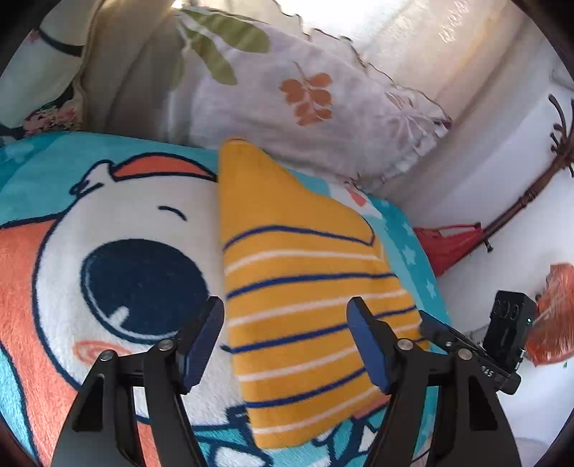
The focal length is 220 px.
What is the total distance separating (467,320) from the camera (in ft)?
1.762

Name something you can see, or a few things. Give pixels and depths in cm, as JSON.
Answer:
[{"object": "fleece cartoon blanket", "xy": [108, 230], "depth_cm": 14.5}, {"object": "frilled pillow", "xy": [305, 104], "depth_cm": 23.2}]

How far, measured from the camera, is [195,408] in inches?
4.40

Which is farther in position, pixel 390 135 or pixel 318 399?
pixel 390 135

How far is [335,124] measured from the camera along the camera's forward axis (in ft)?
0.874

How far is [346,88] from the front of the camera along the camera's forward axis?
222mm

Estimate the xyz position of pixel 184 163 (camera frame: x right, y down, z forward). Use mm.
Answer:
(-123, -95, 237)

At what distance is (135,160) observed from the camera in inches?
7.74

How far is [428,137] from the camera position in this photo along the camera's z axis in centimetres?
33.1

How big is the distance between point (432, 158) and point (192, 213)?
1.836ft

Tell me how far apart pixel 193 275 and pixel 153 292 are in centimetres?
3.9

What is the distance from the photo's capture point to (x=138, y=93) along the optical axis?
0.197 meters

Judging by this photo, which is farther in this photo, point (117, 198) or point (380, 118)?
point (380, 118)

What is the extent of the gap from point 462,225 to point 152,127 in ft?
3.173

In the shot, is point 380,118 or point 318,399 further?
point 380,118

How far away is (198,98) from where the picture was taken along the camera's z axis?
0.680 ft

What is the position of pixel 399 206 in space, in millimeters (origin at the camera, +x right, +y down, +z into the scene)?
(346, -105, 601)

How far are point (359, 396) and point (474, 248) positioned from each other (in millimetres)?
822
